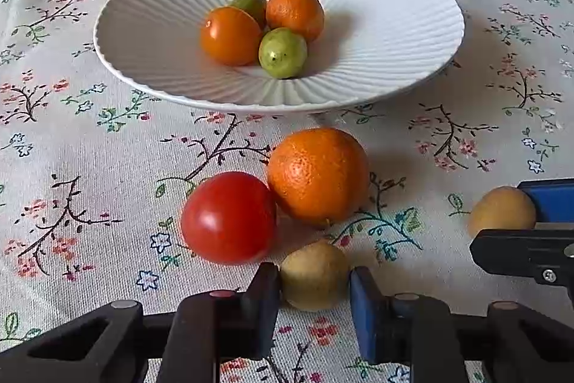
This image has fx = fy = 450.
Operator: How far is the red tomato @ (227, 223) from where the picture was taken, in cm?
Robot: Roughly 15.8 centimetres from the viewpoint.
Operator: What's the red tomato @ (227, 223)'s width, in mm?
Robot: Somewhere near 36 millimetres.
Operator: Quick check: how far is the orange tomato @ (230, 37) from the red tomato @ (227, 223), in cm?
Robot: 12.1 centimetres
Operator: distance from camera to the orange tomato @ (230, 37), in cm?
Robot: Roughly 23.6 centimetres from the viewpoint.
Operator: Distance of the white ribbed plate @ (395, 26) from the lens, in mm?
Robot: Somewhere near 260 millimetres.
